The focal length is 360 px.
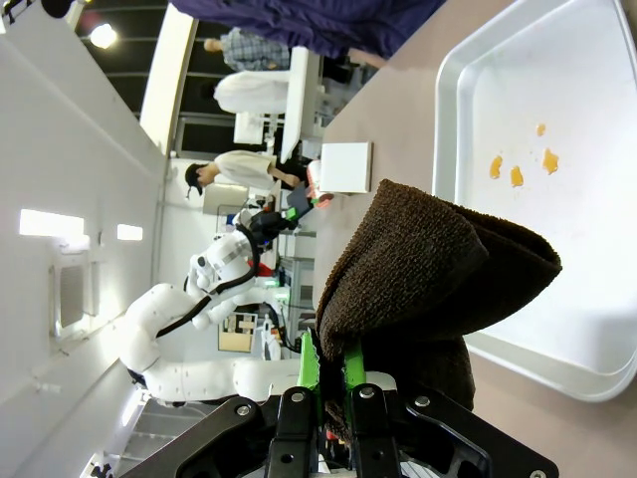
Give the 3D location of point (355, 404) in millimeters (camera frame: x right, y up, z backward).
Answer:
(10, -43, -93)

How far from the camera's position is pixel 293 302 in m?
2.369

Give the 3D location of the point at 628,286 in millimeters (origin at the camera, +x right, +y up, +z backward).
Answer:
(225, -29, -195)

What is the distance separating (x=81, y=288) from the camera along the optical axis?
9.464 ft

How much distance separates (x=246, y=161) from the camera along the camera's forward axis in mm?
2628

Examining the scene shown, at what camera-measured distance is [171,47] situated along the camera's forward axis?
14.986 feet

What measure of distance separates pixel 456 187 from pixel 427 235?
0.353 meters

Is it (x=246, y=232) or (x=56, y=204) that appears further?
(x=56, y=204)

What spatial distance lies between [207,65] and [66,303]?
420.7cm

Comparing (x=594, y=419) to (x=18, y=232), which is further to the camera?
(x=18, y=232)

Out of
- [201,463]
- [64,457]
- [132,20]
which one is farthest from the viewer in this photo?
[132,20]

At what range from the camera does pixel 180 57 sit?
4.635m

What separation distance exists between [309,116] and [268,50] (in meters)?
1.880

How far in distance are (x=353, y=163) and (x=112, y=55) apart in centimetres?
542.7

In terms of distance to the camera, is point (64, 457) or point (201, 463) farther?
point (64, 457)

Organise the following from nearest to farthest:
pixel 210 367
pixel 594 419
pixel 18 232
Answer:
pixel 594 419, pixel 210 367, pixel 18 232

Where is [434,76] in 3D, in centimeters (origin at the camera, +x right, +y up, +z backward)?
(17.5, 25.8, -49.4)

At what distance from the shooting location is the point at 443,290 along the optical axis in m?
0.113

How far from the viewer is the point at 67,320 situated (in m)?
2.599

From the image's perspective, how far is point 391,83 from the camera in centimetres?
65.7

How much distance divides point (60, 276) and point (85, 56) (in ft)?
6.257

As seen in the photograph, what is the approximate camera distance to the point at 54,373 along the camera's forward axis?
7.533 feet

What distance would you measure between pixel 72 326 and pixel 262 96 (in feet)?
9.233
